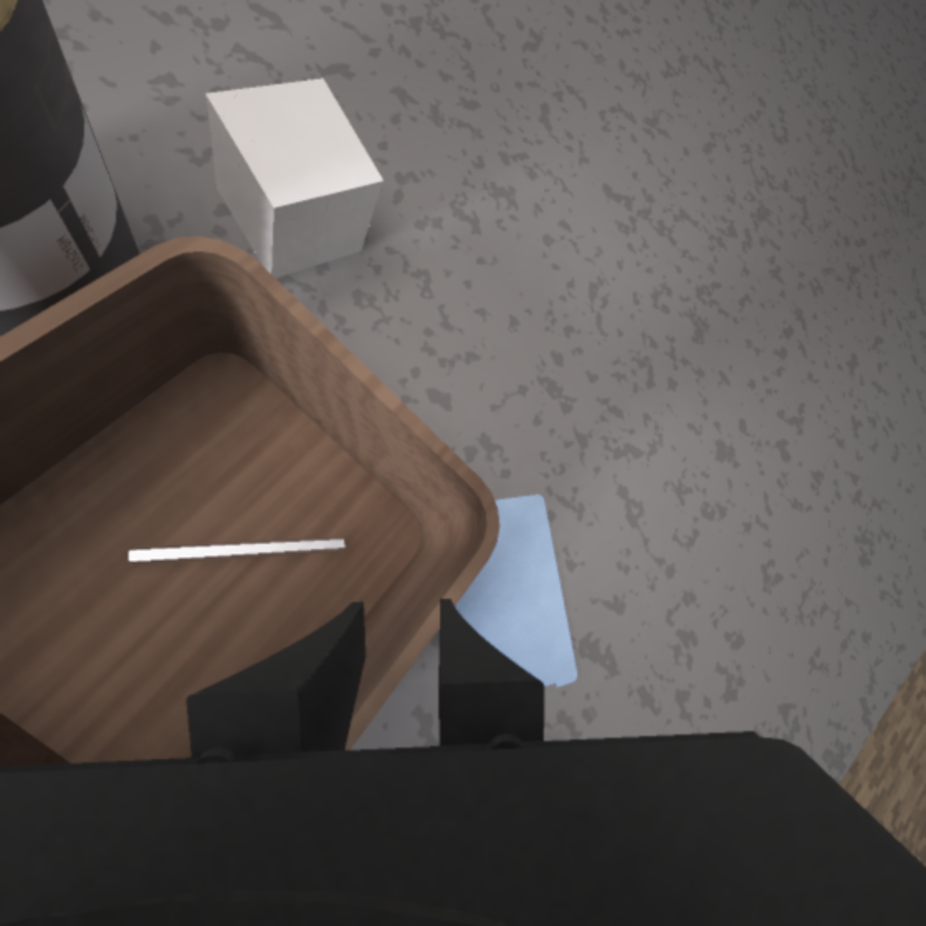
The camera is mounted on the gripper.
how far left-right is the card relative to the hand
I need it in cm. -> 4.6cm to the right
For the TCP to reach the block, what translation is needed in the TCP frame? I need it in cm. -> 4.2cm to the left, then 13.3cm up, then 7.1cm forward
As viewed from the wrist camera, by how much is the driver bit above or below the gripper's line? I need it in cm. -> 0.2cm up
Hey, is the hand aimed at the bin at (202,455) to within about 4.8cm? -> No
